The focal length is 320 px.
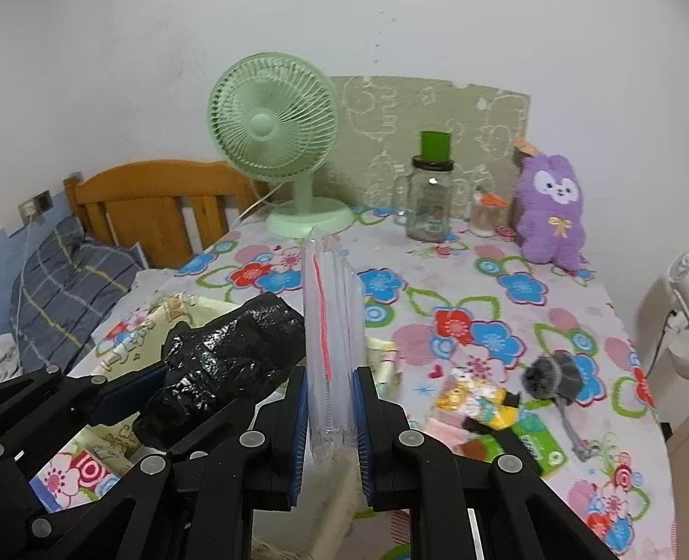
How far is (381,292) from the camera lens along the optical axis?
42.4cm

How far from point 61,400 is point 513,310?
1.488 ft

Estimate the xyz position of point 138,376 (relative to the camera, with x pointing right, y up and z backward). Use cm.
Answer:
(-9.3, -4.3, -12.0)

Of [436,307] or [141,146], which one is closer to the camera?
[436,307]

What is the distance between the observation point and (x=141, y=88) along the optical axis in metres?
0.66

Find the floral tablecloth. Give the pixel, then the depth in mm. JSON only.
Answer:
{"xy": [504, 304], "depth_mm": 397}

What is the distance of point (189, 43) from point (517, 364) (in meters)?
0.92

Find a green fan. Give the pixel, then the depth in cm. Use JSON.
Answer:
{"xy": [280, 147], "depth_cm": 44.7}

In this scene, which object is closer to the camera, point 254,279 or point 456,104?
point 254,279

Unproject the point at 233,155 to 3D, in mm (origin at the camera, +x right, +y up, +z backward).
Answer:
(-179, 207, -480)

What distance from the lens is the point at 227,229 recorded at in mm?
829

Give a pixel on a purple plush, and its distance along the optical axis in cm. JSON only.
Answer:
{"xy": [549, 210], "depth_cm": 46.2}

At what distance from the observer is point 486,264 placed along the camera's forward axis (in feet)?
1.59

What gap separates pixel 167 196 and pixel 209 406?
0.86 m

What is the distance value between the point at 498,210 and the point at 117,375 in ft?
1.98

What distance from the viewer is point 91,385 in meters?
0.10

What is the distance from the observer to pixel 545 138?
0.50m

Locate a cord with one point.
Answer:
[554, 374]

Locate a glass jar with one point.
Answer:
(431, 199)

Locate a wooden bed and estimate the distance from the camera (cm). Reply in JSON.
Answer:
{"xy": [149, 210], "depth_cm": 84.4}

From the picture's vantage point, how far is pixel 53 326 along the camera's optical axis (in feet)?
2.09

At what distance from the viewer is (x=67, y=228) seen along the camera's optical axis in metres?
0.91

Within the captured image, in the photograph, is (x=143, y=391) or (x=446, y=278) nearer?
(x=143, y=391)
